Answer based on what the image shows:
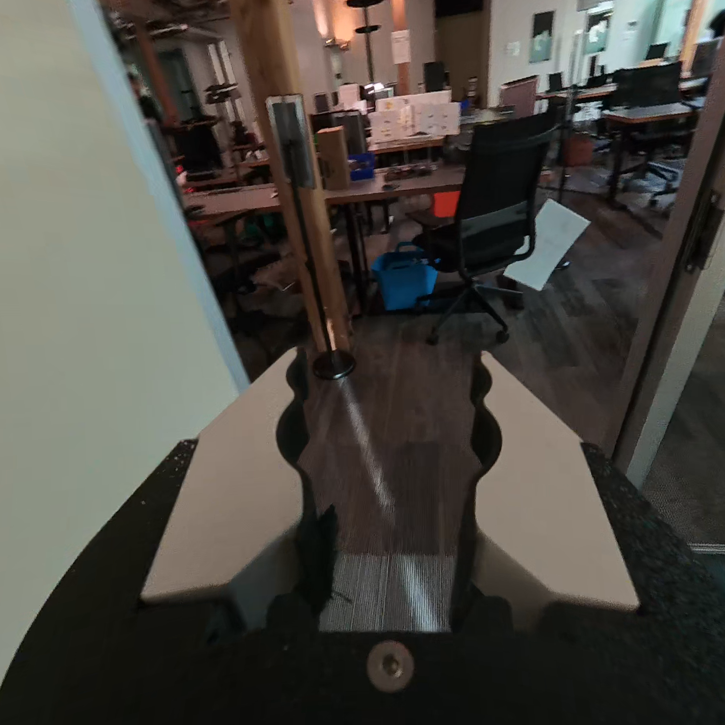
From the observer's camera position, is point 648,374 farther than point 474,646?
Yes

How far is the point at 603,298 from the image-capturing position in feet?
7.909

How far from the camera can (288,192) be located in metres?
1.906

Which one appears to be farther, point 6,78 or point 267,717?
point 6,78

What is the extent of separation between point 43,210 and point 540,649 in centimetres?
60.9

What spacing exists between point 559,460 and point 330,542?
136.8 cm

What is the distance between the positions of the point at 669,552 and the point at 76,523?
0.580 meters

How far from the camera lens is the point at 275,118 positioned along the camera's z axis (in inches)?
66.08

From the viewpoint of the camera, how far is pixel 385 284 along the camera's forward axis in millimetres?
2585

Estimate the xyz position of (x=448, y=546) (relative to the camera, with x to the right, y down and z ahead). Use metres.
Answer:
(0.286, 0.608, 1.236)

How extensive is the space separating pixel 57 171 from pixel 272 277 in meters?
3.144

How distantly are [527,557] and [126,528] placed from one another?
0.071 m

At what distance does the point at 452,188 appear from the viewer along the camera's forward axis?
2.084 m

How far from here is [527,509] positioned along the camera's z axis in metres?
0.071

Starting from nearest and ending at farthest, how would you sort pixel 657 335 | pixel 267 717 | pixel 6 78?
pixel 267 717
pixel 6 78
pixel 657 335

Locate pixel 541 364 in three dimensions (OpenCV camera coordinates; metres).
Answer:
(0.919, 0.019, 1.959)

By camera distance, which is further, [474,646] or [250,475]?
[250,475]

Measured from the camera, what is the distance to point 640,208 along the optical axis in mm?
3667

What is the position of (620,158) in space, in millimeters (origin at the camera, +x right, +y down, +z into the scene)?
(2441, -1890, 3723)

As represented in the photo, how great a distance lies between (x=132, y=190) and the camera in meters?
0.626

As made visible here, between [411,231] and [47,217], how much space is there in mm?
3969

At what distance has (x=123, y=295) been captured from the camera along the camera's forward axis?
1.904ft

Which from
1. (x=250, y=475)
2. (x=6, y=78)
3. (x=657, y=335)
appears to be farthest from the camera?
(x=657, y=335)
